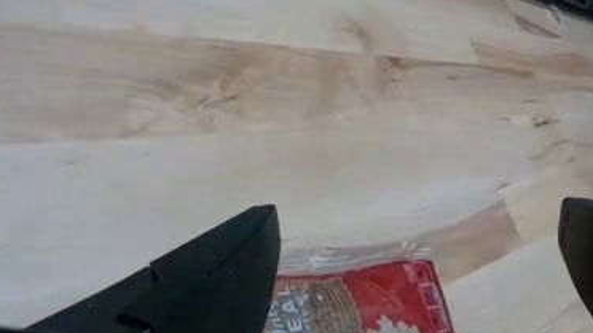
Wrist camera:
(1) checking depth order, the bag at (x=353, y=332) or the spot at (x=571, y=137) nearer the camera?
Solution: The closer one is the bag at (x=353, y=332).
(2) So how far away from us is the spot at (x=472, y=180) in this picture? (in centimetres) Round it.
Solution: I'd estimate 30 cm.
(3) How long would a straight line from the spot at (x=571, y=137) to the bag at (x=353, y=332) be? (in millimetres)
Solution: About 332 mm apart.
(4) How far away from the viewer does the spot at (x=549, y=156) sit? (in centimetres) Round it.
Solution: About 38 cm.
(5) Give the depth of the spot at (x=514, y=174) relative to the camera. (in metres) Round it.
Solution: 0.33 m or so.
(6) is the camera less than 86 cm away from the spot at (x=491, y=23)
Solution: Yes.
